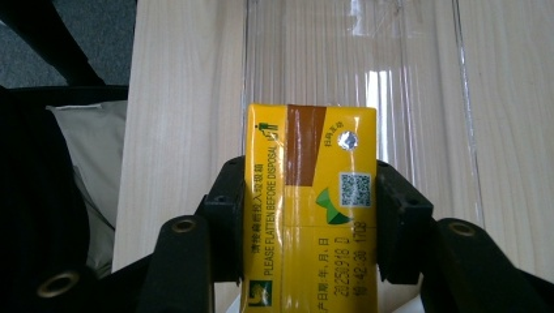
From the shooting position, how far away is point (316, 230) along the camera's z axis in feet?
0.226

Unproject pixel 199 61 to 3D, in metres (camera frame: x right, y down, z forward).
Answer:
(-0.074, -0.091, 0.272)

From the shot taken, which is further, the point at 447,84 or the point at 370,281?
the point at 447,84

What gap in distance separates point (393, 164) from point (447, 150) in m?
0.055

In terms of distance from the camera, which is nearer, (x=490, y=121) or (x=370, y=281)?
(x=370, y=281)

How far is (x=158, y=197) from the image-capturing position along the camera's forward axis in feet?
0.806

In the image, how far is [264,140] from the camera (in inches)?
2.77

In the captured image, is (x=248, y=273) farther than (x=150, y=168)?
No

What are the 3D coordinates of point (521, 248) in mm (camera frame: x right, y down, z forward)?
(221, 83, 254)

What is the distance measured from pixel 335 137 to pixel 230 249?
0.121 ft

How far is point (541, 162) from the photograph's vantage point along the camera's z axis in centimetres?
27.1

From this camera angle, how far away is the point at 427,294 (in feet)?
0.210

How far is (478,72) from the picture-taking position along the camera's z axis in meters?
0.286

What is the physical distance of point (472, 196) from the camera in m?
0.261

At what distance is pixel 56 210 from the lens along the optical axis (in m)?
0.303

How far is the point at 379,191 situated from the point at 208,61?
0.798 ft

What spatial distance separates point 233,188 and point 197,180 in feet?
0.630

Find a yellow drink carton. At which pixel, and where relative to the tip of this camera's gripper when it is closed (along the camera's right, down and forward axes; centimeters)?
(310,210), offset (-0.1, 0.7, -4.3)
